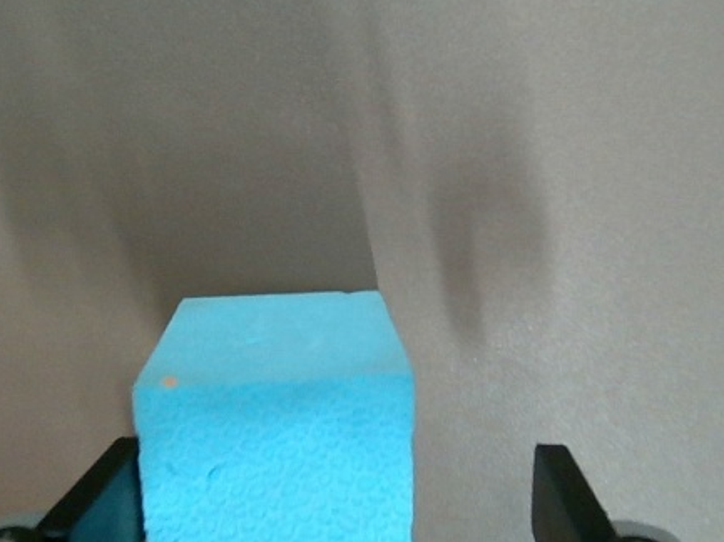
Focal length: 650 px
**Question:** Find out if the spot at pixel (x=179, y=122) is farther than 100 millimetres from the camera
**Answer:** yes

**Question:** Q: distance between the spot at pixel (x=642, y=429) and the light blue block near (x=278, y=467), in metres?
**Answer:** 0.125 metres

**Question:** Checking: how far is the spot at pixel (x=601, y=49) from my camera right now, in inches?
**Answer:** 6.9 inches

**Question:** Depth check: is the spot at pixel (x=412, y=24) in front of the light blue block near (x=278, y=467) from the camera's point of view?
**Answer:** no

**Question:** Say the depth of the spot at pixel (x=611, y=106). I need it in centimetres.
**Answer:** 17.8 centimetres

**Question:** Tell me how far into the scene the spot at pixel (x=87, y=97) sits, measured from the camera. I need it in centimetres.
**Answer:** 19.0 centimetres

